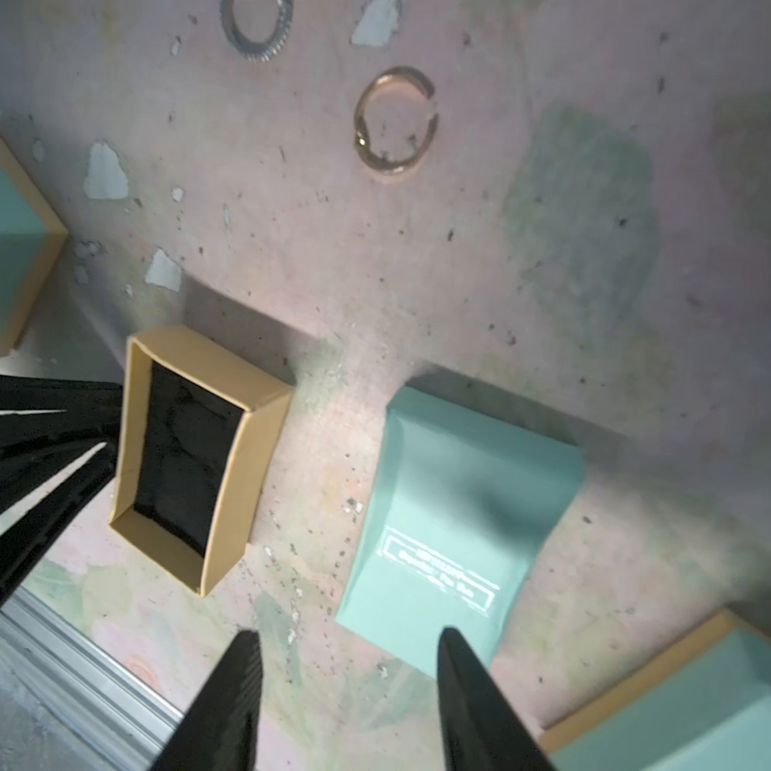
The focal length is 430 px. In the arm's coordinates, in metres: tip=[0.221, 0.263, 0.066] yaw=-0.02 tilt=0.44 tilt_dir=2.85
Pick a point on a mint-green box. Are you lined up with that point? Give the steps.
Mint-green box: at (461, 520)
Going straight down, the gripper lands at: (392, 539)
Offset right in the picture ≈ 0.019 m
Offset up in the picture ≈ 0.011 m
Picture right, in the arm's axes = (cos(yaw), sin(yaw)) = (cos(-0.02), sin(-0.02)) = (1.000, -0.020)
Picture up, in the arm's axes = (-sin(yaw), cos(yaw)) = (0.020, 1.000)
Move = offset right × picture right + offset up × picture up = 0.019 × (1.000, -0.020) + 0.011 × (0.020, 1.000) = (0.019, 0.011) m
Target = tip + move = (0.221, 0.263) + (0.019, 0.011) = (0.240, 0.274) m
Length of the move = √(0.019² + 0.011²) = 0.022 m
Lined up (within 0.02 m)? 0.022 ≥ 0.02, so no
